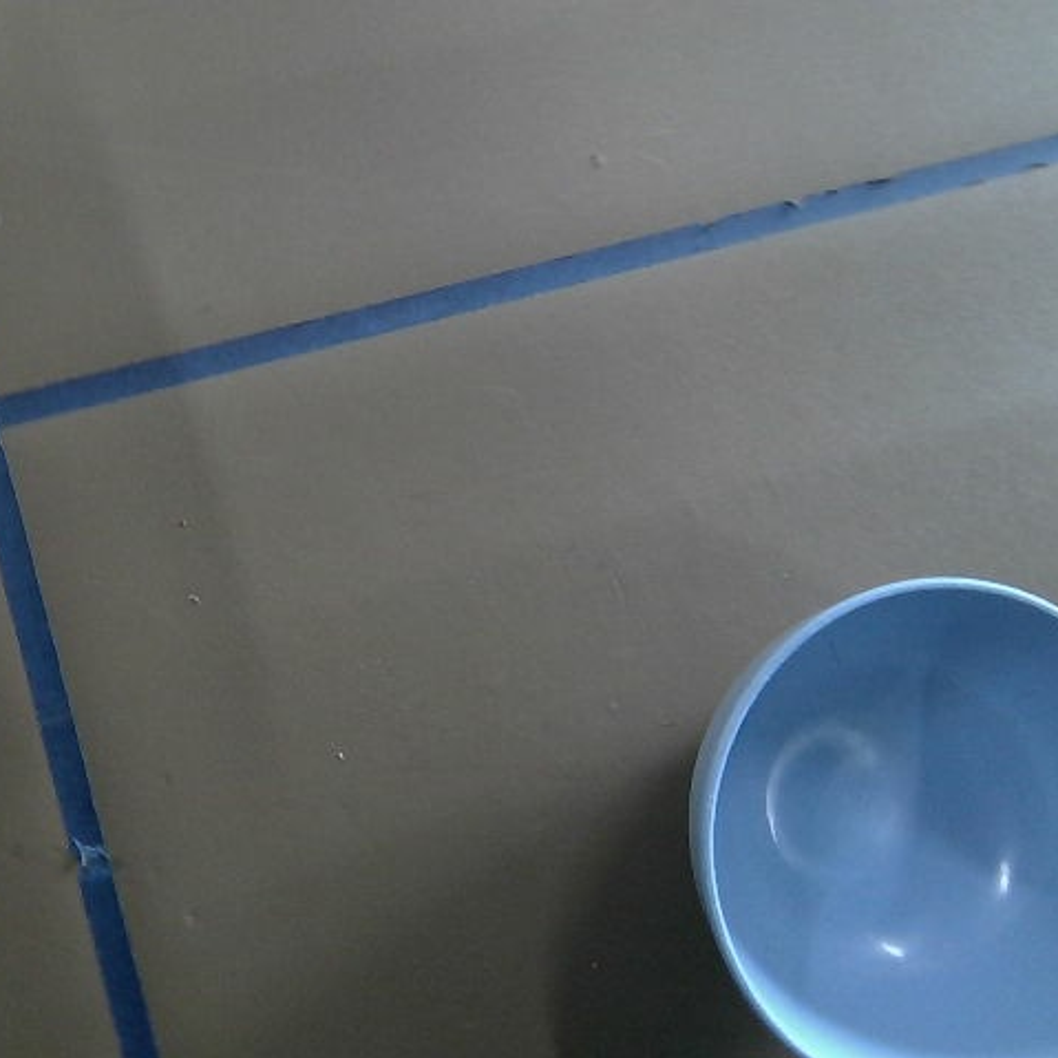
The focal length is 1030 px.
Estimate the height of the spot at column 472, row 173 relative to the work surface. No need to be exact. 0cm.
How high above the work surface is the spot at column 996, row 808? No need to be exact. 2cm.
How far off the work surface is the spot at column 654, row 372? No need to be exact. 0cm.
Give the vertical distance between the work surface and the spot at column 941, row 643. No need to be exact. 3cm.
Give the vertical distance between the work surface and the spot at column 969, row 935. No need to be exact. 2cm.
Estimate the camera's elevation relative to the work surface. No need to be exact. 31cm.
